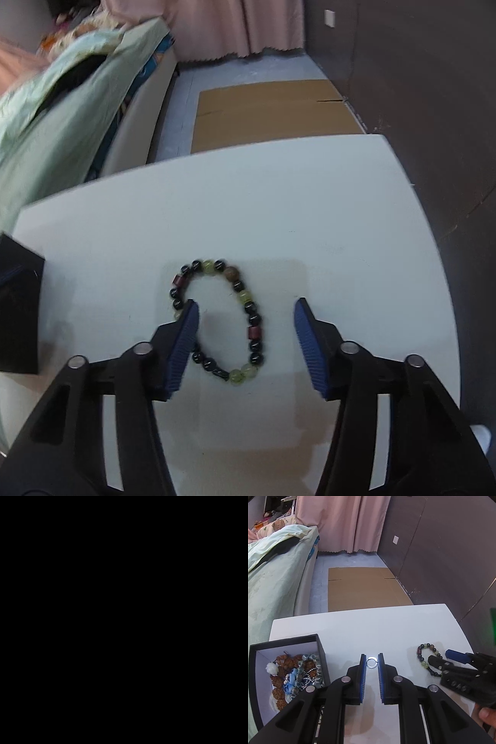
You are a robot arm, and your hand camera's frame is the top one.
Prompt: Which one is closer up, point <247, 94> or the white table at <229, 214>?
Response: the white table at <229, 214>

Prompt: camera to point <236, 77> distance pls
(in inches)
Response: 41.6 inches

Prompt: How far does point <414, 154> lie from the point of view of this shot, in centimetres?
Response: 52.0 centimetres

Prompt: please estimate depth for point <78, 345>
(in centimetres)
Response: 13.3 centimetres

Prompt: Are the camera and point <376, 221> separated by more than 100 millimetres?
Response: yes

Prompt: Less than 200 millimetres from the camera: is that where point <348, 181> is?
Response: yes

